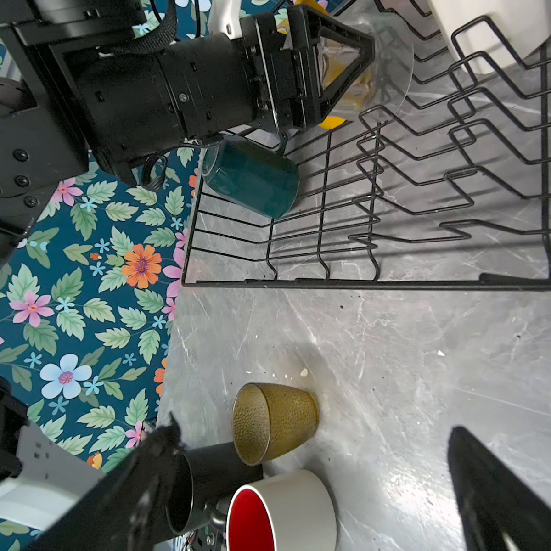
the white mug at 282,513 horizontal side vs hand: left
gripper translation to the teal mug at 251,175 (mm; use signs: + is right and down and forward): -64, -9, +331
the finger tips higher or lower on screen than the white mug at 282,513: higher
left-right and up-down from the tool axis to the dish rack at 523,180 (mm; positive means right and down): +174, -34
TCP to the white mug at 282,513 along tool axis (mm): 93
